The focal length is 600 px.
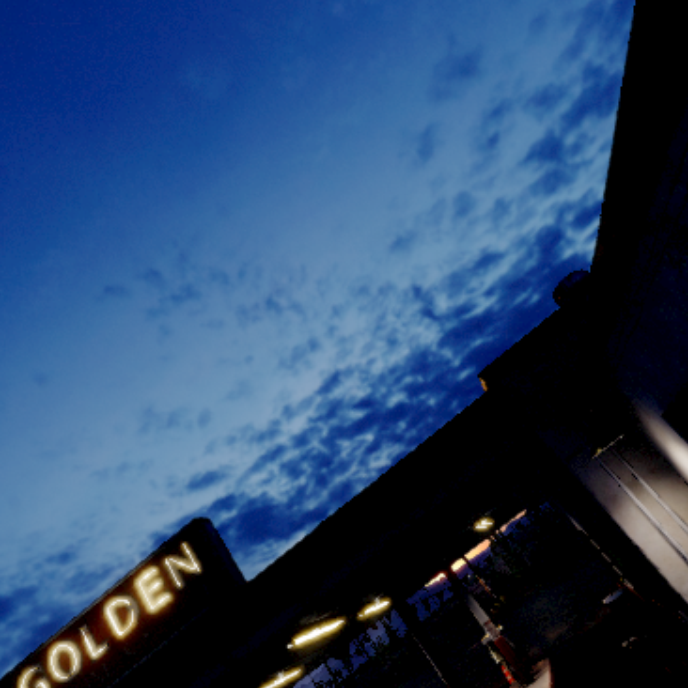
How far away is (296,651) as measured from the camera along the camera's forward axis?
14.2 meters

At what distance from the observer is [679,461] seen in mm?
6502

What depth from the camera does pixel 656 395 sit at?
5.63 meters

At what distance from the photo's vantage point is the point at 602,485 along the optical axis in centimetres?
715

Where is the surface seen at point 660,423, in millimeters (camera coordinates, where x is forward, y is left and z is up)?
(6144, -3262, -863)

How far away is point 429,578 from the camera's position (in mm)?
19884

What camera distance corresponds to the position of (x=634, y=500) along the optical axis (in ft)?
22.6

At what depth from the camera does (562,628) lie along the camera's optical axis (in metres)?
21.5

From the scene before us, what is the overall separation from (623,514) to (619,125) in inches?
213

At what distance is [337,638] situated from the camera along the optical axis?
16680 millimetres

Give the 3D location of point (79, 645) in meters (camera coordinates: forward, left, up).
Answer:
(10.93, 5.04, -5.81)

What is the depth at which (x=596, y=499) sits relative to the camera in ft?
23.4

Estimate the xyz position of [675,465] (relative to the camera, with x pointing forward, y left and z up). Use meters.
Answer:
(6.74, -3.77, -1.42)
